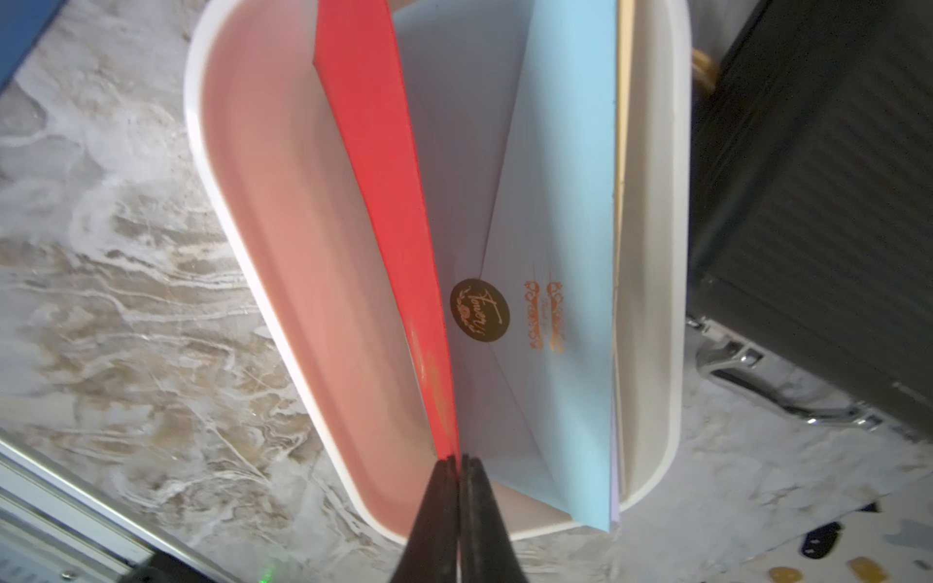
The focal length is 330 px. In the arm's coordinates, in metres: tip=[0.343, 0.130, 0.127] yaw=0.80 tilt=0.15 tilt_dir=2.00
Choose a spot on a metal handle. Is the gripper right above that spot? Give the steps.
Metal handle: pixel (724, 365)
Going straight down, the gripper lands at: (451, 315)
Gap right in the image ~ 0.163 m
Gap up in the image ~ -0.023 m
Image right, in the arm's axes = (cos(yaw), sin(yaw)) = (cos(0.80), sin(0.80)) = (0.697, 0.717)
Image up, in the arm's axes = (-sin(yaw), cos(yaw)) = (-0.717, 0.697)
Move = gap right * image right + gap up * image up = 0.163 * (0.697, 0.717) + (-0.023) * (-0.717, 0.697) = (0.130, 0.101) m
New position = tip + move = (0.343, 0.130) + (0.130, 0.101) = (0.473, 0.231) m
Length of the move = sqrt(0.130**2 + 0.101**2) = 0.165 m
Lined up (within 0.02 m)? 0.165 >= 0.02, so no
